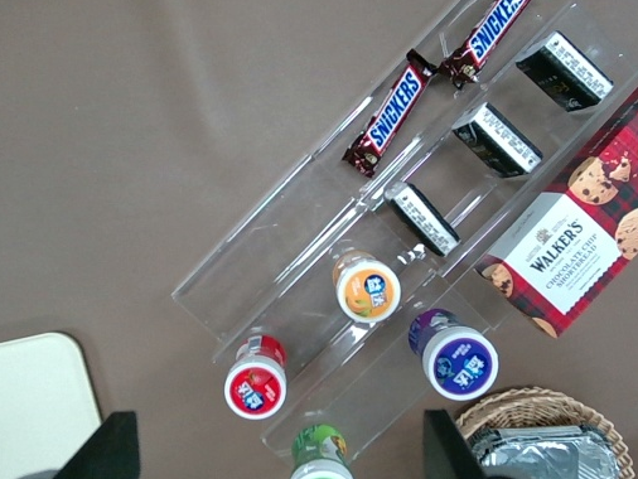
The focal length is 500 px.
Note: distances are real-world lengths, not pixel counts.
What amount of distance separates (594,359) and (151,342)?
53.1cm

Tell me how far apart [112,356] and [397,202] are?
0.384m

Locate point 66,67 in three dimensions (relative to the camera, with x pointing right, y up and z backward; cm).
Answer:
(-27.7, 18.9, -55.3)

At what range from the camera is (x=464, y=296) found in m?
0.565

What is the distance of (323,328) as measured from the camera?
0.590m

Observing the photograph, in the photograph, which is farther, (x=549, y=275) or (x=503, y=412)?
(x=503, y=412)

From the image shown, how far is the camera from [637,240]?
41.2cm

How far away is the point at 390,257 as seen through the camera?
578 millimetres

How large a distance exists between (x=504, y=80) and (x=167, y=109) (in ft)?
1.241

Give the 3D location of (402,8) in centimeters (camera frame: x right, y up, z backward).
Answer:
(9.3, 25.8, -56.1)

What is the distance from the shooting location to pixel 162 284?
57.9cm

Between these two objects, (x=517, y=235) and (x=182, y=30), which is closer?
(x=517, y=235)

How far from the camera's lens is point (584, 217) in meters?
0.406

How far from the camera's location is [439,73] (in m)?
0.533

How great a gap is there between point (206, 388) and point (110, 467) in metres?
0.497

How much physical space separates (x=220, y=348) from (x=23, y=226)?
26.0 cm

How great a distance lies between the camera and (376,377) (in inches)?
23.09

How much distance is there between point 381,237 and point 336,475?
10.36 inches

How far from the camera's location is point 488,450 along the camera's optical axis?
1.750 ft

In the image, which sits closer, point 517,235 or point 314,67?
point 517,235

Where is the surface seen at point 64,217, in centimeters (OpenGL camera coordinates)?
(-28.6, 2.5, -56.6)
